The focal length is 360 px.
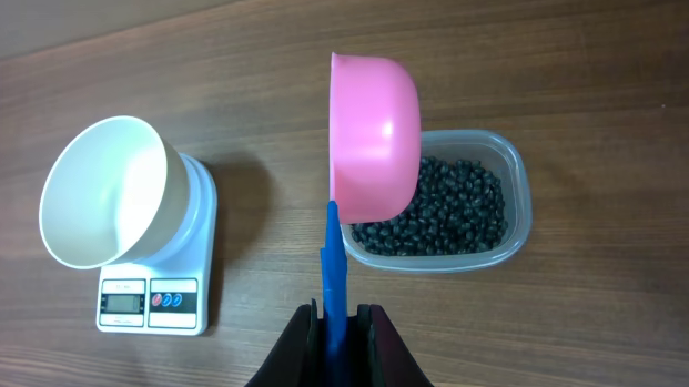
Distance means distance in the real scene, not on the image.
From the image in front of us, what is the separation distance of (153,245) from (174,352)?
13.4 centimetres

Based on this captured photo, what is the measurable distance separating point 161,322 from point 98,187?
180mm

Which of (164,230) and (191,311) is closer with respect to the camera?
(164,230)

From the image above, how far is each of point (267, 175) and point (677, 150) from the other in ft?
1.362

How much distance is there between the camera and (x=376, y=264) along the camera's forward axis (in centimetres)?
30.4

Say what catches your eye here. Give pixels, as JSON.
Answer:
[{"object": "clear tub", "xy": [523, 192]}]

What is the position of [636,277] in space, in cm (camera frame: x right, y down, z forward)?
(25.3, 7.3, 31.1)

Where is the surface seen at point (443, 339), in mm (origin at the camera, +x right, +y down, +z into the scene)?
(93, 138, 339)

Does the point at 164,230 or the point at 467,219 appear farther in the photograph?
the point at 164,230

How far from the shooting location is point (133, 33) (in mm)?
588

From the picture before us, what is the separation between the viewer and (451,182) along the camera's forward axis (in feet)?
1.105

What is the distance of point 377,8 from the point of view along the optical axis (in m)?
0.464

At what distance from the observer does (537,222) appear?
344 mm

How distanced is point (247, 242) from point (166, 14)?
1.357ft

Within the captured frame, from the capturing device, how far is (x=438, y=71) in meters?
0.415

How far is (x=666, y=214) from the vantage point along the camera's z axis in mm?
317

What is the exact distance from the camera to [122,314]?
424 millimetres
